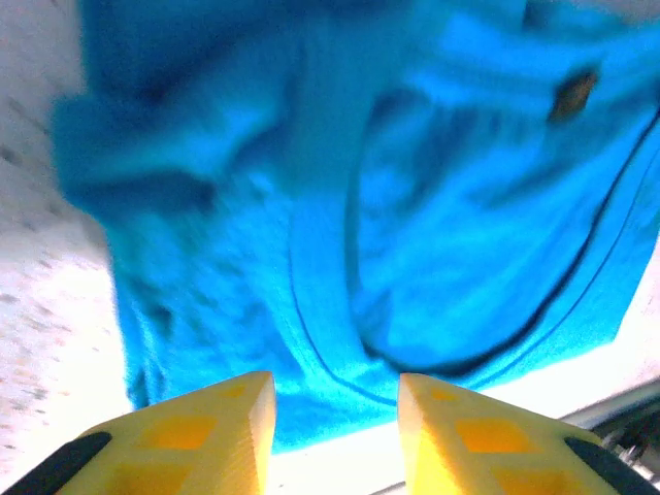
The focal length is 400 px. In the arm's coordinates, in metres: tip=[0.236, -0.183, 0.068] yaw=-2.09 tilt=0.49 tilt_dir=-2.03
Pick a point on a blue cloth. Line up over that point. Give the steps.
Blue cloth: at (337, 195)
Going straight down, the gripper lands at: (287, 323)
Offset right in the picture ≈ 0.016 m
Offset up in the picture ≈ 0.037 m
Picture right, in the arm's axes = (cos(yaw), sin(yaw)) = (cos(-2.09), sin(-2.09)) = (-0.496, -0.868)
Picture up, in the arm's axes = (-sin(yaw), cos(yaw)) = (0.868, -0.496)
Move = offset right × picture right + offset up × picture up = 0.016 × (-0.496, -0.868) + 0.037 × (0.868, -0.496) = (0.024, -0.032) m
Goal = tip + move = (0.236, -0.183) + (0.024, -0.032) = (0.260, -0.215) m
Length of the move = √(0.024² + (-0.032)²) = 0.040 m
Lined up to begin with (within 0.02 m)? 0.040 ≥ 0.02, so no
